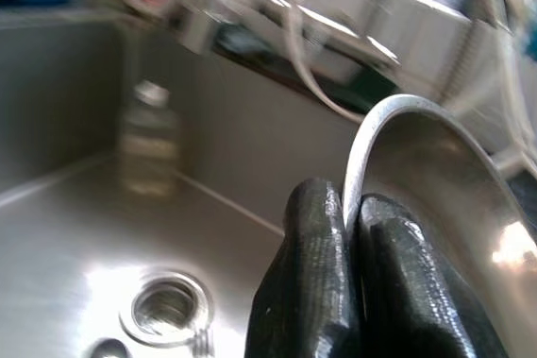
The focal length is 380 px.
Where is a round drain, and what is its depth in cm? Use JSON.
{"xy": [166, 312], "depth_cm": 45.2}
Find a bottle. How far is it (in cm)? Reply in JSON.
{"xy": [149, 130], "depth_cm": 51.7}
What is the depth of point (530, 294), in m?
0.196
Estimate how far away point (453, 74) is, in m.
0.439
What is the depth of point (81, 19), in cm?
46.5
